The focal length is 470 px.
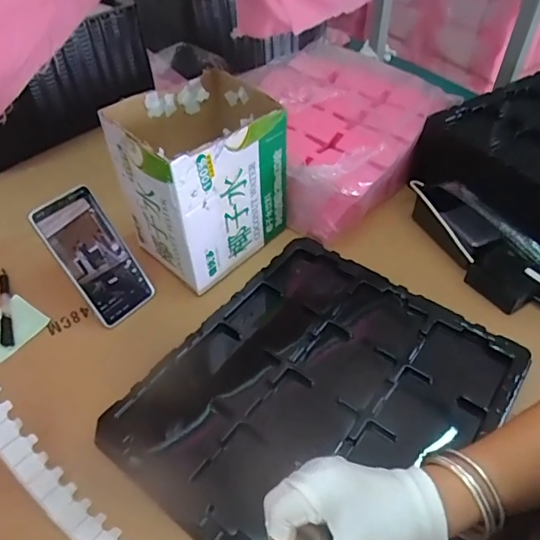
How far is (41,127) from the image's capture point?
83.7 centimetres

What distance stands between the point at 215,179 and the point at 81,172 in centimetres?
46.7

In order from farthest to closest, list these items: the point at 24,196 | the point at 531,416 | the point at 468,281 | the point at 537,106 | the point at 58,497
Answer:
the point at 24,196 → the point at 537,106 → the point at 468,281 → the point at 58,497 → the point at 531,416

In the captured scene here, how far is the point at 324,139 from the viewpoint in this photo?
2.439 feet

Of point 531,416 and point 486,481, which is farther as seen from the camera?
point 531,416

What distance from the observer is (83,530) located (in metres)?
0.45

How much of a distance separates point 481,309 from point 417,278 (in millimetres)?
96

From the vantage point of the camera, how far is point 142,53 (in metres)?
0.89

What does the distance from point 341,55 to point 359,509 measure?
2.603 feet

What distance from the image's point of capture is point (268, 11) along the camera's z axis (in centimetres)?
72.6

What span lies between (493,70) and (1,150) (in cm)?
193.7

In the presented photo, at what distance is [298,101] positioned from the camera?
2.524ft

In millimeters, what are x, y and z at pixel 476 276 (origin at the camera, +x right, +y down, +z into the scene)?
(278, 8, 626)

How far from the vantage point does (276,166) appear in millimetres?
633

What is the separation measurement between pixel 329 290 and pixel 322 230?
4.35 inches

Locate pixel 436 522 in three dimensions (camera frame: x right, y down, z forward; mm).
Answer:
(111, 168, 313)

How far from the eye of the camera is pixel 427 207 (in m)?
0.69

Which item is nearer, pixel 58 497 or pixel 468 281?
pixel 58 497

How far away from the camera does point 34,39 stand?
0.57 m

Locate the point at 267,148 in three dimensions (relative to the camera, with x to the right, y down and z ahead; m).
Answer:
(-0.003, -0.153, 0.596)

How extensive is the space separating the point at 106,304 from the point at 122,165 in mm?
172

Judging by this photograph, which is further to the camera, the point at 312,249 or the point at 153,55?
the point at 153,55

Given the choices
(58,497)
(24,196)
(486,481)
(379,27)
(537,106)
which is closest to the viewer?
(486,481)
